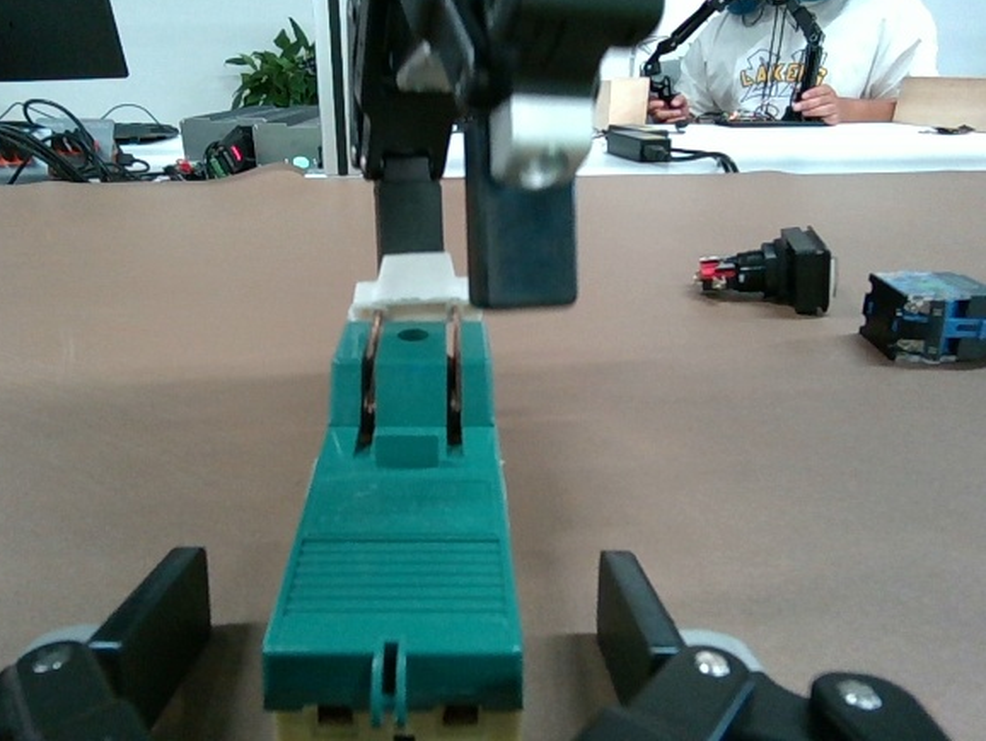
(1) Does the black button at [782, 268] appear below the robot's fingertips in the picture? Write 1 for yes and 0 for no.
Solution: 0.
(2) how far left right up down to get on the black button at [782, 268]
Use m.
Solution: 0.179m right, 0.082m up.
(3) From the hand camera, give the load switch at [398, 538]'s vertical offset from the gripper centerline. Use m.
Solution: 0.026m up.
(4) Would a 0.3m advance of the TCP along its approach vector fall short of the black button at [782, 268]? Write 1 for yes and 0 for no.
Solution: 0
